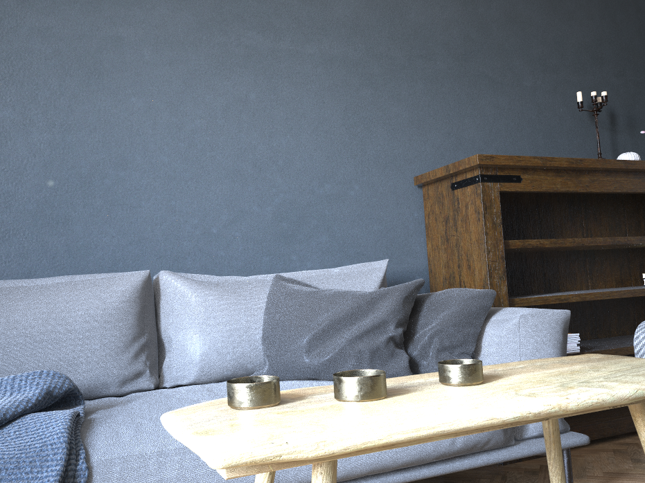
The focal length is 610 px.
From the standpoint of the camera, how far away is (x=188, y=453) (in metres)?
1.35

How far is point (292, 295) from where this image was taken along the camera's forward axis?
194cm

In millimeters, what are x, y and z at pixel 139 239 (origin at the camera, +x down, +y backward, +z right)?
(-6, -2256, -673)

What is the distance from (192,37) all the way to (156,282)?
1.01 metres

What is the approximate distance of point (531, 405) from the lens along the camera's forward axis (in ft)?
2.37

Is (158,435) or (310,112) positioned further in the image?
(310,112)

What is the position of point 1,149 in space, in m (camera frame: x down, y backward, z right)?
(-0.32, -2.10, -1.10)

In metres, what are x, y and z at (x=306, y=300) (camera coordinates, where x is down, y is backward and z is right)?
(0.18, -1.90, -0.05)

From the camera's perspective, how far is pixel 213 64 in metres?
2.43

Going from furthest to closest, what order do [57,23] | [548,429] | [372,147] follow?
[372,147] → [57,23] → [548,429]

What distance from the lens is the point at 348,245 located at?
2594 mm

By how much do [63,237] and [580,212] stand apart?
239 cm

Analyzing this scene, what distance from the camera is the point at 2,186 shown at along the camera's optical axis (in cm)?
209

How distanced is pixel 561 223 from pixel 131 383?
2.16 meters

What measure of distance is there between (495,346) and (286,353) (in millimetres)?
629

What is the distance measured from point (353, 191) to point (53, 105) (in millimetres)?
1209

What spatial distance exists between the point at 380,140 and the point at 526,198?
797 mm

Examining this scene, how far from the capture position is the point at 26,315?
1743 millimetres

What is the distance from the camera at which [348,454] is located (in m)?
0.67

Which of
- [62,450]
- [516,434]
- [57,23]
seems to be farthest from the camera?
[57,23]

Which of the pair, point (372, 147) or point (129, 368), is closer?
point (129, 368)

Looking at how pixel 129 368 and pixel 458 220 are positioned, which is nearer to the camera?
pixel 129 368

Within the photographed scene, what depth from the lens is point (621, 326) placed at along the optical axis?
311 centimetres
